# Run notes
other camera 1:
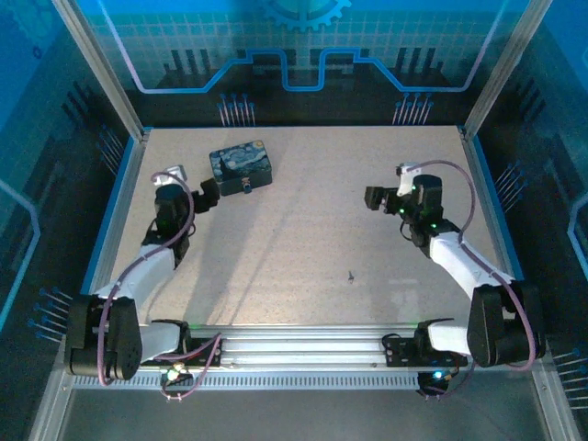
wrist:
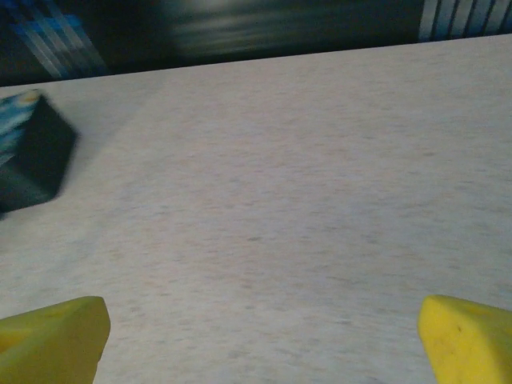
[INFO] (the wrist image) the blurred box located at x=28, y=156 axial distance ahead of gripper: 26.0 cm
